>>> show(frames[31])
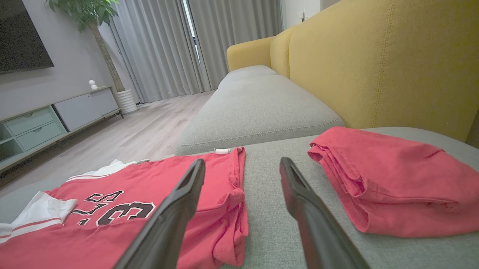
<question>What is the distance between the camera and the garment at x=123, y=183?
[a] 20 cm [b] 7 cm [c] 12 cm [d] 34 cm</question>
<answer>[d] 34 cm</answer>
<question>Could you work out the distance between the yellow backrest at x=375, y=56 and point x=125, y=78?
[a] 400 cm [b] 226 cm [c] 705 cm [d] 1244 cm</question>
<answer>[a] 400 cm</answer>
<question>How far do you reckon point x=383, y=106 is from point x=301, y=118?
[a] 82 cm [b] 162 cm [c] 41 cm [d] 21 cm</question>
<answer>[d] 21 cm</answer>
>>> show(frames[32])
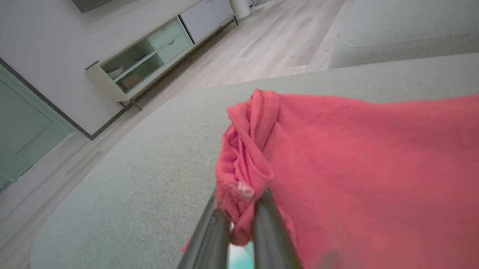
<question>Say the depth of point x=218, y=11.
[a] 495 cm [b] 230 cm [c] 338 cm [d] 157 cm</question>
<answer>[b] 230 cm</answer>
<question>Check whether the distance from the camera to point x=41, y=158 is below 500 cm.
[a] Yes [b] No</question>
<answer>[a] Yes</answer>
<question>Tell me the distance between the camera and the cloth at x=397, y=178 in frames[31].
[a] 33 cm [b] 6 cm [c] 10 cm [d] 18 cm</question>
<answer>[d] 18 cm</answer>
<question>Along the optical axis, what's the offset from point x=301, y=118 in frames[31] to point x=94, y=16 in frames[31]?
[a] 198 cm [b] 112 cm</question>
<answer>[a] 198 cm</answer>
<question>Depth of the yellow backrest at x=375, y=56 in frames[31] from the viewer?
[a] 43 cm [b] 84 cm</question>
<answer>[a] 43 cm</answer>
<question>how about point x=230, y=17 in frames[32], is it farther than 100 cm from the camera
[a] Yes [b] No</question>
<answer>[a] Yes</answer>
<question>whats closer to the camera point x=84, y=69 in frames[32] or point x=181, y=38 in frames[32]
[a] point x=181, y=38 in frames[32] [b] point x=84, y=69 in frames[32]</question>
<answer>[b] point x=84, y=69 in frames[32]</answer>
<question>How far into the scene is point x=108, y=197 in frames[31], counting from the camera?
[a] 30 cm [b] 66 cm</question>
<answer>[a] 30 cm</answer>
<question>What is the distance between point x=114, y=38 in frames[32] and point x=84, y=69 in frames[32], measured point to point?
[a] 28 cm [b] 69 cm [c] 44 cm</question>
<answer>[c] 44 cm</answer>
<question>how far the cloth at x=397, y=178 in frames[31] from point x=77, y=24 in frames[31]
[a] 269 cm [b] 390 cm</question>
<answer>[b] 390 cm</answer>
